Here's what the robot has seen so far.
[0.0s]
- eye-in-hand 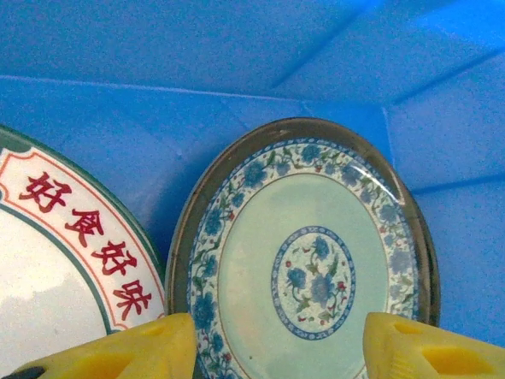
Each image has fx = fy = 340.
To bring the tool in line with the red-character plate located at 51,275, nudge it left.
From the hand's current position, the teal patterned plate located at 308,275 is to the right.
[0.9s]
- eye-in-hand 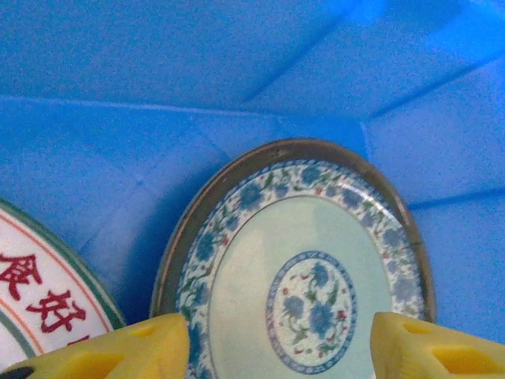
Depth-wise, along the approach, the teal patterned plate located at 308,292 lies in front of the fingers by 52 mm.
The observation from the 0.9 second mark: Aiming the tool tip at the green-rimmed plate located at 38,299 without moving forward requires 69 mm to the left and 6 mm up.
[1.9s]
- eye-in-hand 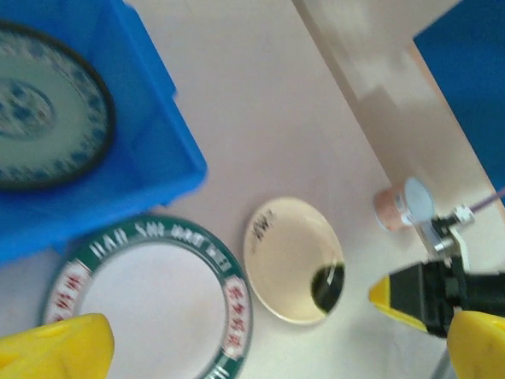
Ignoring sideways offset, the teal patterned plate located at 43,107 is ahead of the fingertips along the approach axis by 226 mm.
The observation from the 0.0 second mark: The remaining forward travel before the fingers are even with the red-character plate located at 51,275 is 22 mm.
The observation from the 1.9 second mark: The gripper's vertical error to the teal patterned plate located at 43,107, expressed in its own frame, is 23 mm up.
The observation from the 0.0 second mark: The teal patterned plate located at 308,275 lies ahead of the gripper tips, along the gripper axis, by 63 mm.
